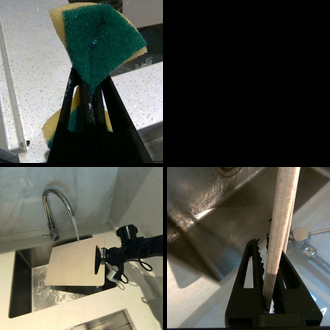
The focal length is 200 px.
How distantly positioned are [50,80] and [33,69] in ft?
0.128

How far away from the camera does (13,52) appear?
1.240 ft

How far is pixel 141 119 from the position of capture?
0.322 meters

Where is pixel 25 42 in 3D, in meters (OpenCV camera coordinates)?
(-0.110, -0.077, 0.389)

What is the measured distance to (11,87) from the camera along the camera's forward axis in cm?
34.2

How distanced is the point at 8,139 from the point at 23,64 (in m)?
0.136

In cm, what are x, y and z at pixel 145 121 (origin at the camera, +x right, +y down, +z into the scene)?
(9.9, 6.2, 32.1)

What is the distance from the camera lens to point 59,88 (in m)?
0.344

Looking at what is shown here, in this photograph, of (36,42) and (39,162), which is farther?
(36,42)

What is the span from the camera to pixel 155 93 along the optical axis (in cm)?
34.1

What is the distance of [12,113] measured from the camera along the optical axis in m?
0.314

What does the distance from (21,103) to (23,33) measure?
0.151 metres

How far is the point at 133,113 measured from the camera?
12.77 inches

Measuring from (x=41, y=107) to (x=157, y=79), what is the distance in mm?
201

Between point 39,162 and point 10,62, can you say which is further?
point 10,62

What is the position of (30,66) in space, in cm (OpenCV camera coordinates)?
(-9.4, -2.7, 36.5)

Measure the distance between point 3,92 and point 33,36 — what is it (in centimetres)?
13.0

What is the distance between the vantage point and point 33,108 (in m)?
0.328

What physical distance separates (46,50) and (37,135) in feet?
0.524

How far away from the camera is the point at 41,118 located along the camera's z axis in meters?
0.320
